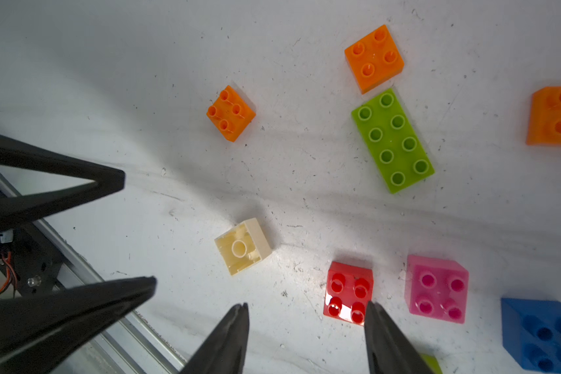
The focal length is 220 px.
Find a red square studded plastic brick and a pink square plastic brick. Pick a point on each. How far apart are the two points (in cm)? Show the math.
Red square studded plastic brick: pixel (347, 290), depth ≈ 15.5 cm
Pink square plastic brick: pixel (437, 289), depth ≈ 14.0 cm
Gap across the image ≈ 5.5 cm
Depth gap = 15.5 - 14.0 = 1.5 cm
Distance = sqrt(gap across the image^2 + depth gap^2) = sqrt(5.5^2 + 1.5^2) = 5.7 cm
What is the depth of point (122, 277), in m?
0.229
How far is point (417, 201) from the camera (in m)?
0.159
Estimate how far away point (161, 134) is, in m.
0.215
